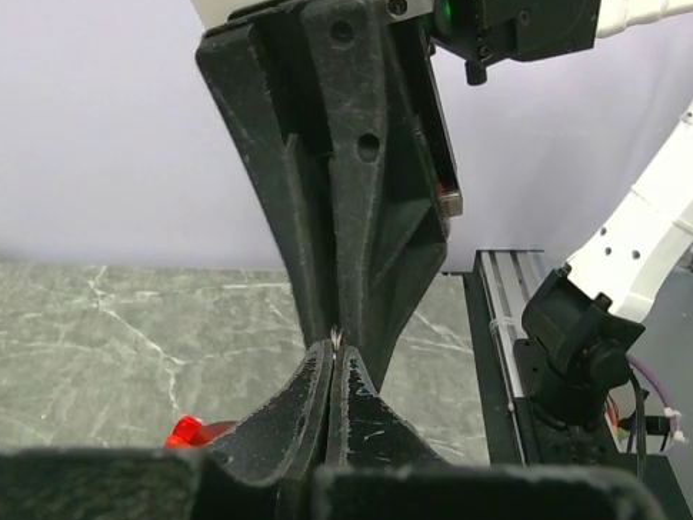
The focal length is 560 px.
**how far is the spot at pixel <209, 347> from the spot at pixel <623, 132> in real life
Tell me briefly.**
Around 55.7 centimeters.

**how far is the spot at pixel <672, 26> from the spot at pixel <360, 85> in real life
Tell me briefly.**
Around 60.8 centimeters.

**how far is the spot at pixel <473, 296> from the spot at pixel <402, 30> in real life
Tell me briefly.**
Around 56.9 centimeters.

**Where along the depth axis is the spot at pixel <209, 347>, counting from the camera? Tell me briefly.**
About 62.9 centimeters from the camera.

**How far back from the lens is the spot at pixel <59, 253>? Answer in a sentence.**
The camera is 82.9 centimeters from the spot at pixel <59, 253>.

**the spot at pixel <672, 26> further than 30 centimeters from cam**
yes

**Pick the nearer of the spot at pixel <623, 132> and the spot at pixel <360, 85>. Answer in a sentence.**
The spot at pixel <360, 85> sits closer.

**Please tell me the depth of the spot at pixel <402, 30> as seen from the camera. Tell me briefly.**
Looks like 16.9 centimeters.

